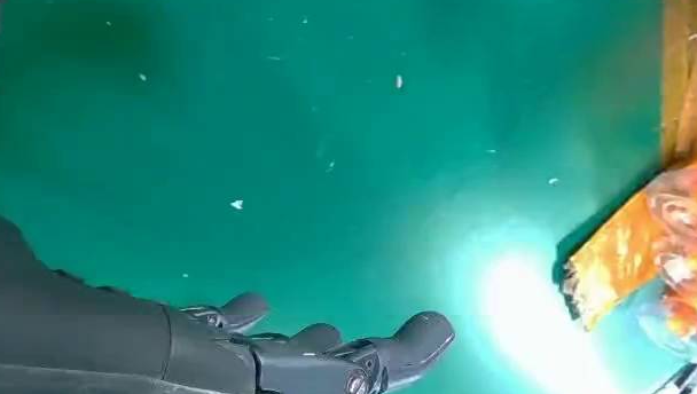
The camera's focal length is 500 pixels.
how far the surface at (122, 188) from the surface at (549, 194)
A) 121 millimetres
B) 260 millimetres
B

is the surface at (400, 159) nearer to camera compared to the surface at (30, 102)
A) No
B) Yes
A

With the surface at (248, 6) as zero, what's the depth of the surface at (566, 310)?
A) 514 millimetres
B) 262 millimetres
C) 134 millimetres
B

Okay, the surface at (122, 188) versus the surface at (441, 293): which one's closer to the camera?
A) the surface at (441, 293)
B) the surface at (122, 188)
B

